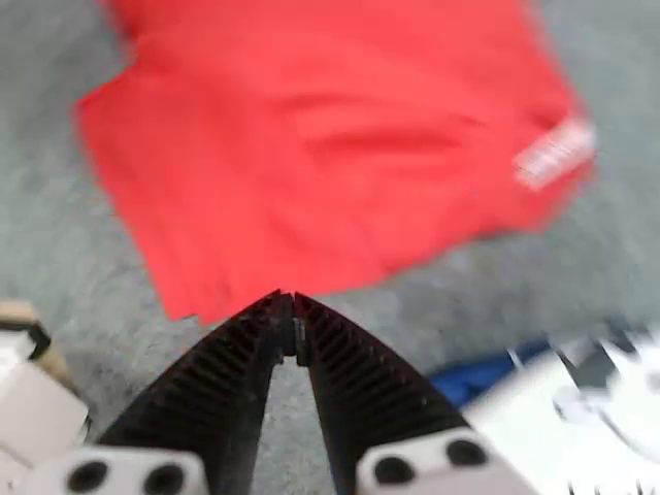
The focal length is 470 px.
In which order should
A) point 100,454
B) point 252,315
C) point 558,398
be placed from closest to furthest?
point 100,454 → point 252,315 → point 558,398

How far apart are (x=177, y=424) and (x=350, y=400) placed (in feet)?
0.107

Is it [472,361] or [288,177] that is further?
[472,361]

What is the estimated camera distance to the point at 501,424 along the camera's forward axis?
0.776 feet

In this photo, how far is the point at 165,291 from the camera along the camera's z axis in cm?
23.5

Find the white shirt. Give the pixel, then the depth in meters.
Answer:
(578, 414), 0.241 meters

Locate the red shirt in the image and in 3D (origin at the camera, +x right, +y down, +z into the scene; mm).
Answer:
[310, 135], at (-6, -46, 203)

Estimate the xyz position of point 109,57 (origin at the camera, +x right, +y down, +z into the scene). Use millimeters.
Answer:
(-89, -76, 196)

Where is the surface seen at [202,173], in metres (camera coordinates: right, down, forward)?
(-0.056, -0.031, 0.214)

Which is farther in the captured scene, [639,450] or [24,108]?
[639,450]

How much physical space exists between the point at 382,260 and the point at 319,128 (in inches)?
2.72

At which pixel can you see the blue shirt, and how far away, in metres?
(485,376), 0.252 metres

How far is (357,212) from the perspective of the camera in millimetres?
215

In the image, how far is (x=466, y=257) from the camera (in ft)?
0.813

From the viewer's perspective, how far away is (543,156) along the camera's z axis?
0.211m

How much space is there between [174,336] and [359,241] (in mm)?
110

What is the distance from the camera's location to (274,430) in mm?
277

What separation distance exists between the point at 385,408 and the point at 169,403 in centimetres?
4.1

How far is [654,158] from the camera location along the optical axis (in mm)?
239

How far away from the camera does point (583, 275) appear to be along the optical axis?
0.261m
